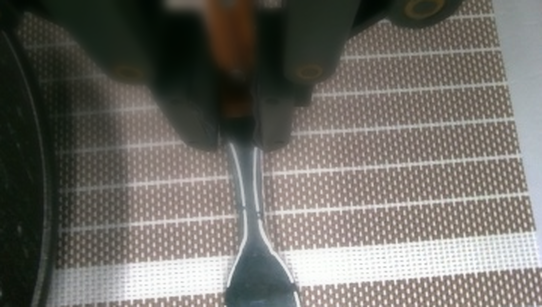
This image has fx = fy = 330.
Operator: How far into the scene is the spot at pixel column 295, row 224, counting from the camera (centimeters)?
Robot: About 10.7 centimetres
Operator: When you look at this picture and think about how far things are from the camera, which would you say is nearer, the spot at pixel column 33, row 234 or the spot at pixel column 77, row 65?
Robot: The spot at pixel column 33, row 234
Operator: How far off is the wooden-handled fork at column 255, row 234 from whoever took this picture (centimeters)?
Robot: About 9.6 centimetres
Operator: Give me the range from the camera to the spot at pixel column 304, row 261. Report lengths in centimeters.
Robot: About 10.5 centimetres
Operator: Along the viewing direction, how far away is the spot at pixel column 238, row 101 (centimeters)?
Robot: About 8.9 centimetres
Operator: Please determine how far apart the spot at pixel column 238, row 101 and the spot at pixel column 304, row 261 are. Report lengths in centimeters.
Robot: About 5.5 centimetres
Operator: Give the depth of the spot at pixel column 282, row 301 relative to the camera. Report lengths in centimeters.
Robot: About 9.9 centimetres
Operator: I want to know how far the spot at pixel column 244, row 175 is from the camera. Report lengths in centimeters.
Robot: About 9.1 centimetres
